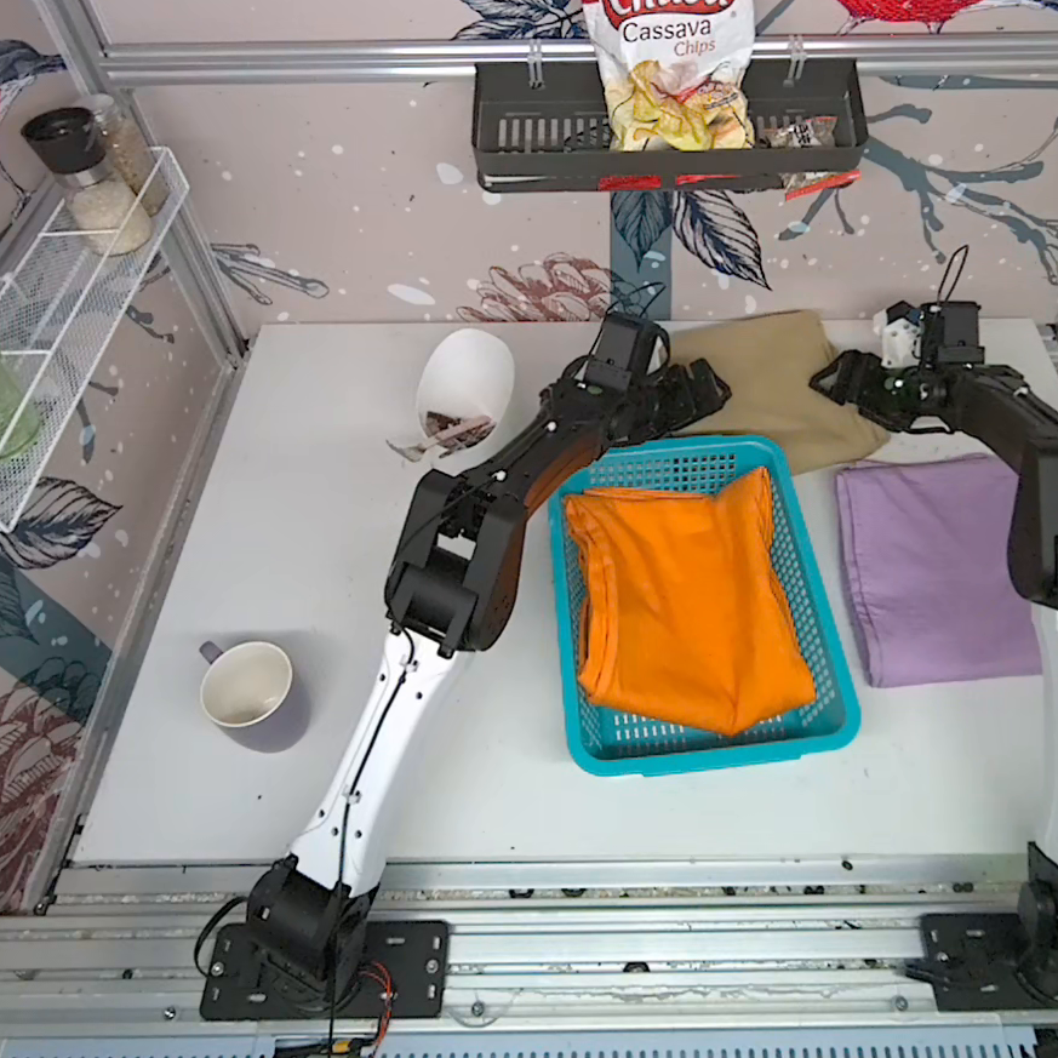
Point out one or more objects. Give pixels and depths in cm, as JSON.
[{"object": "small red snack packet", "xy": [840, 178], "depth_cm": 91.8}, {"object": "red cassava chips bag", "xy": [674, 59], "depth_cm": 85.4}, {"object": "clear spice jar", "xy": [132, 154], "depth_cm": 87.1}, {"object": "black lid spice jar", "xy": [109, 221], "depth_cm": 84.4}]
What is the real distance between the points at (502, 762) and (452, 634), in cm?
25.3
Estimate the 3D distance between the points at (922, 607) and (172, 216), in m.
0.890
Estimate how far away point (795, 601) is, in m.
0.897
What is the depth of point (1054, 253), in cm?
121.2
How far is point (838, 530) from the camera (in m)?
1.007
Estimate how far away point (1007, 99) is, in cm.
104.3
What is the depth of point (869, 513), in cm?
100.1
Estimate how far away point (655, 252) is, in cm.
120.1
